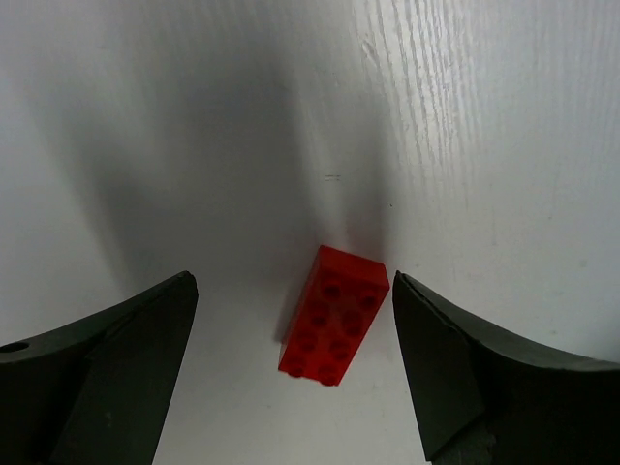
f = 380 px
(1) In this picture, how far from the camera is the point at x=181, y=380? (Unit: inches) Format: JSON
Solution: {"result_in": 8.6}
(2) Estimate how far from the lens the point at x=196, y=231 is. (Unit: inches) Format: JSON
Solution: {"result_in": 6.8}
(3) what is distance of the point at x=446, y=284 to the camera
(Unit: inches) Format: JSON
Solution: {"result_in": 7.1}
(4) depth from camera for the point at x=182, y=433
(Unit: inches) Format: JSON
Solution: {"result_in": 9.5}
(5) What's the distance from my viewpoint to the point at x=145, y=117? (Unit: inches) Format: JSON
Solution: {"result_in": 5.9}
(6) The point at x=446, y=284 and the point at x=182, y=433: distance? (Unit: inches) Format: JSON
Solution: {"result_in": 7.4}
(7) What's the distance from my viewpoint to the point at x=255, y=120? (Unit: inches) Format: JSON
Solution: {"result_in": 5.9}
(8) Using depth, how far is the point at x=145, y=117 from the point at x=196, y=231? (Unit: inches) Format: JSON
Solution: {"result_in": 2.0}
